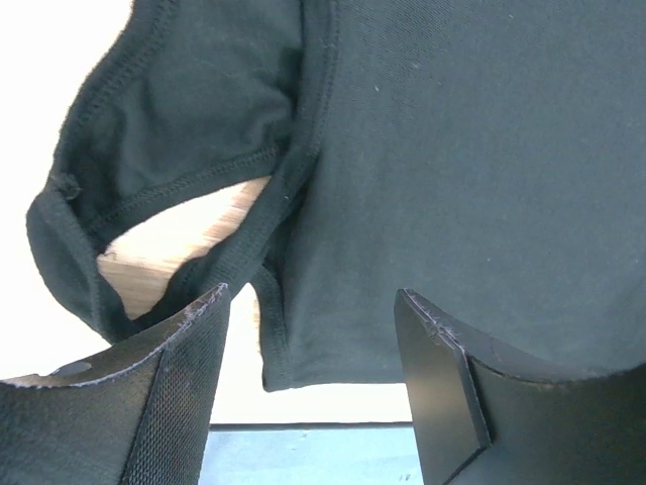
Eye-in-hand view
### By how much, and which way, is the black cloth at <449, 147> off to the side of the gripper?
right: 2.8 in

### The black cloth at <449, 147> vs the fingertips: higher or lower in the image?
higher

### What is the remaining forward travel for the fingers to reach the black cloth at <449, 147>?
3.7 in

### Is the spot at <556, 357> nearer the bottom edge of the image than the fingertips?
yes

